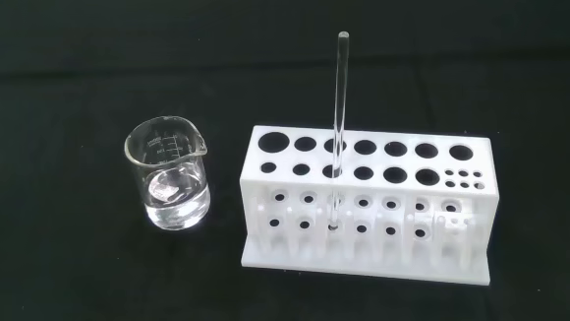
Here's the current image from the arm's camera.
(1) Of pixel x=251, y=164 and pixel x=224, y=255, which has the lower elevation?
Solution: pixel x=224, y=255
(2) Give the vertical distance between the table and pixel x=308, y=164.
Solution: approximately 9 cm
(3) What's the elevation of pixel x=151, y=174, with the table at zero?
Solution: approximately 8 cm
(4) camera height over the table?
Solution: approximately 50 cm
